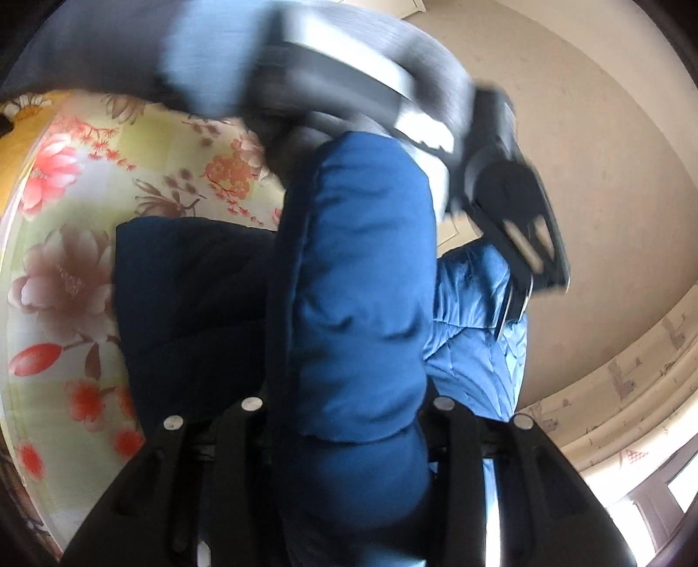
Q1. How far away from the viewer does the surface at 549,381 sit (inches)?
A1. 39.0

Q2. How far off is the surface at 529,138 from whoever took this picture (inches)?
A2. 42.4

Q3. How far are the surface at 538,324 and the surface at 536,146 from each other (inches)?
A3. 37.9

